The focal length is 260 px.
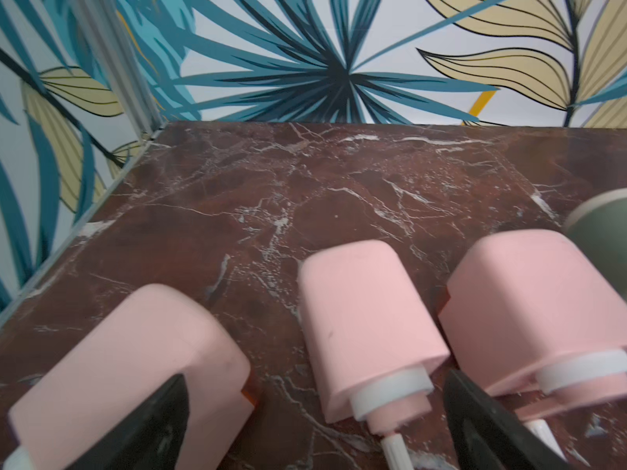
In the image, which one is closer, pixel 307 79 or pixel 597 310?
pixel 597 310

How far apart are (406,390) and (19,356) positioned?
25.3 centimetres

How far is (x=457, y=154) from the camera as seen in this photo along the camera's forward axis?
1.093 ft

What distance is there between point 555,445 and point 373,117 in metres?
0.397

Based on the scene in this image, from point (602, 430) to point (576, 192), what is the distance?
236mm

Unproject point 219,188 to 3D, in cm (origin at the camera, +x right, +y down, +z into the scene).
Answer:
(-10.5, -4.9, 29.6)

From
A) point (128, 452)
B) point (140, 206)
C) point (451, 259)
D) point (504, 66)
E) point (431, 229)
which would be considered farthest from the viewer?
point (504, 66)

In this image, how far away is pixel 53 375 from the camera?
0.101 m

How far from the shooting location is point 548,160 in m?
0.323

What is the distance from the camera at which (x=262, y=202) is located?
28.0cm

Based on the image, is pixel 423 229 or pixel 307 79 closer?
pixel 423 229

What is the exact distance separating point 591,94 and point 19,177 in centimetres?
72.9

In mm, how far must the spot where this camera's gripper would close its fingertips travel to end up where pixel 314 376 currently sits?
84

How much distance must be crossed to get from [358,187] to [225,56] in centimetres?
26.6

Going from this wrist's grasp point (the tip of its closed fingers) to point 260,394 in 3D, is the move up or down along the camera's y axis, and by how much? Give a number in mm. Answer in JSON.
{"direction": "down", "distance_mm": 43}

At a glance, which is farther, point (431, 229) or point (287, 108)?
point (287, 108)

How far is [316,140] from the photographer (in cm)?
35.9

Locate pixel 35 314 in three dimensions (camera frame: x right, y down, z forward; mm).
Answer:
(-212, 57, 203)

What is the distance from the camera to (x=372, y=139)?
36.0 cm

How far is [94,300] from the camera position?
0.688ft

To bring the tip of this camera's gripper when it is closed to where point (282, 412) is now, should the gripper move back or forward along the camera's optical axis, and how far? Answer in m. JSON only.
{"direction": "forward", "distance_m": 0.064}

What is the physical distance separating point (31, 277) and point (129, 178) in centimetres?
13.6

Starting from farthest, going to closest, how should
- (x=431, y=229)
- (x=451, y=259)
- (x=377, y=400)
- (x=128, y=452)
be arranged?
(x=431, y=229) > (x=451, y=259) > (x=377, y=400) > (x=128, y=452)

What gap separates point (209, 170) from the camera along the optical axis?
0.318 m

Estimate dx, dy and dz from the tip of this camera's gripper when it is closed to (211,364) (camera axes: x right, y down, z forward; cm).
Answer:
(-4.3, 0.0, 1.2)

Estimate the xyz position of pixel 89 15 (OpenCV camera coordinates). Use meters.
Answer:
(-0.277, -0.255, 0.328)

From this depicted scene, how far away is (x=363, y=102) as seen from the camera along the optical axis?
40.2cm
